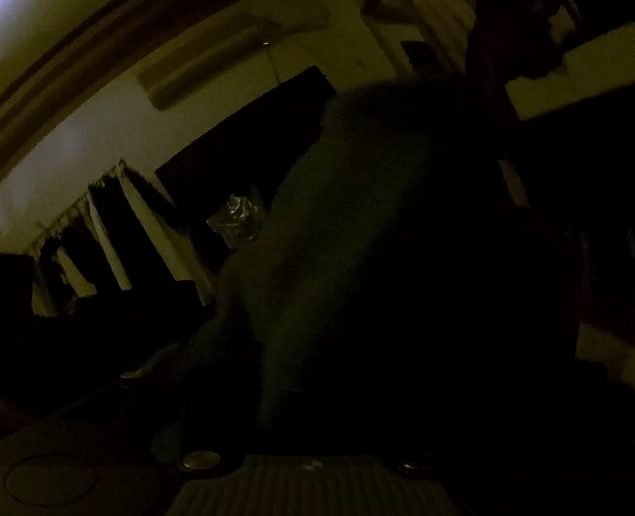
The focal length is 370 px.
Which is the far one, point (100, 55) or point (318, 33)?
Answer: That would be point (318, 33).
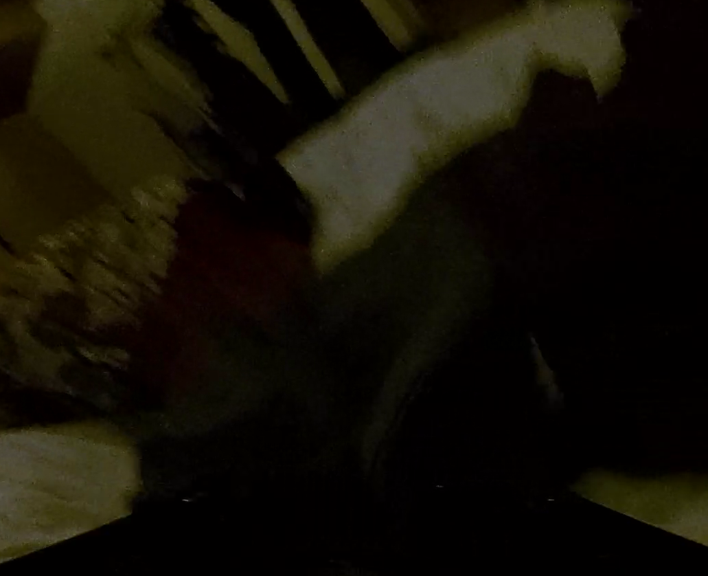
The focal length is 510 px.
Which is the far one, point (267, 256) or point (143, 87)?
Answer: That would be point (143, 87).
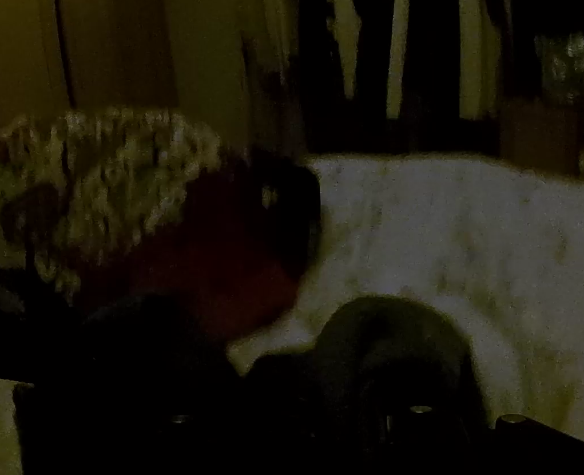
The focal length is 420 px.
Which is the far one, point (572, 35) or point (250, 342)?
Answer: That would be point (572, 35).
